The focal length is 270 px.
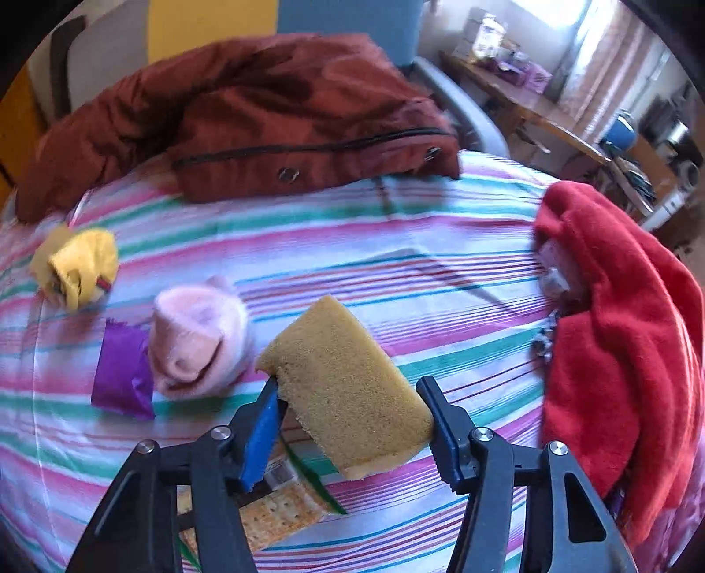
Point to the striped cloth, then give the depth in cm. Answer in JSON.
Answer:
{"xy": [396, 247], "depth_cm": 20.3}

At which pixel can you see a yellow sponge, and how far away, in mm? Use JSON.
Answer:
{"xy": [347, 388], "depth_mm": 97}

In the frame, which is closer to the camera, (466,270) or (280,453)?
(280,453)

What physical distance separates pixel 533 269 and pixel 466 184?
0.113 m

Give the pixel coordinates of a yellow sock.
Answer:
(83, 265)

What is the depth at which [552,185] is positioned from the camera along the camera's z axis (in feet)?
0.743

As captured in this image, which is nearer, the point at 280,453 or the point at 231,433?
the point at 231,433

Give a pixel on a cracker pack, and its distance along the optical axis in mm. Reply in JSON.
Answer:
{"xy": [272, 507], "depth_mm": 107}

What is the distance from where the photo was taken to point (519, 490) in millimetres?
139

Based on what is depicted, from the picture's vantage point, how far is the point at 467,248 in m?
0.213

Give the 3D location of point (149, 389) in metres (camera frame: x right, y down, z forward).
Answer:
(-0.126, 0.050, 0.129)

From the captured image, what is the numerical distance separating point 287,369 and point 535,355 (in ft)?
0.633

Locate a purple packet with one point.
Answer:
[120, 375]

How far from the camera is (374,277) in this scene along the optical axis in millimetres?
191

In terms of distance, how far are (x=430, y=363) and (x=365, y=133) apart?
197mm

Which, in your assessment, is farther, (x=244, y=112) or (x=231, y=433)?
(x=244, y=112)

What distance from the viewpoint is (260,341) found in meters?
0.163

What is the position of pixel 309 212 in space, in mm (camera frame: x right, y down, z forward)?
(-33, -77, 207)

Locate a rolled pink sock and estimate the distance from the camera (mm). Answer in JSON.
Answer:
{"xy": [198, 344], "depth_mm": 88}

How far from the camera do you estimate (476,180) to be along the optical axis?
256mm

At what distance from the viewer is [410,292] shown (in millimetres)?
190

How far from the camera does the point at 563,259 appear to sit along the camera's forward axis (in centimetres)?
19.2

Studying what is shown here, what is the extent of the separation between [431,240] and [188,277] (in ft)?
0.626
